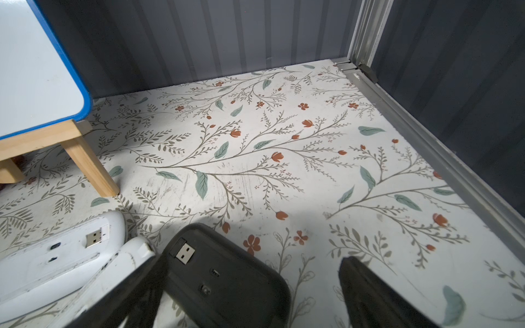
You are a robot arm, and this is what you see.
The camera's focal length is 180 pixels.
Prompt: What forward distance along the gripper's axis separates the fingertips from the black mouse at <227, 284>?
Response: 2.0 cm

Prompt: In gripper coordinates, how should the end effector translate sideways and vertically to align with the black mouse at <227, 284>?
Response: 2.0 cm left, 4.7 cm down

